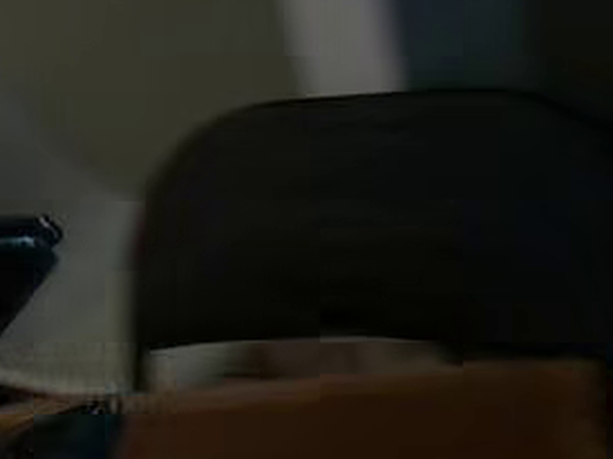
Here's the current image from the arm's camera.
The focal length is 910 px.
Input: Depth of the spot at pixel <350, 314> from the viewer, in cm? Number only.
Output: 65.6
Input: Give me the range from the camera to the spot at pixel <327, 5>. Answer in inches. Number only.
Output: 28.0
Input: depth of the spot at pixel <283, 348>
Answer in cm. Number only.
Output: 70.0
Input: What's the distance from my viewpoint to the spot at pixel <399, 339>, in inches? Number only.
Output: 25.2
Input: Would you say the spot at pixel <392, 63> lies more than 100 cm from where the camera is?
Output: No.
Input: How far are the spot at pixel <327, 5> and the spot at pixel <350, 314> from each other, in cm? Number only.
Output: 24.0
